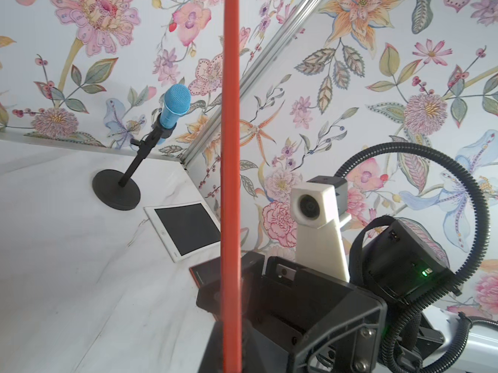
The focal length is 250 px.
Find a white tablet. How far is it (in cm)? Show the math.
Position in the image: (186, 224)
Edges: (177, 204), (196, 252)
Size in the image = √((196 − 177)² + (252 − 204)²) = 52 px
True size ≈ 14.6 cm
Depth = focal length × true size ÷ size in the image = 250 × 14.6 ÷ 52 = 70.2 cm
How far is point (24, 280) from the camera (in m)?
0.358
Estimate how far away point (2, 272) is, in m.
0.347
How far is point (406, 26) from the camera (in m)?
0.653
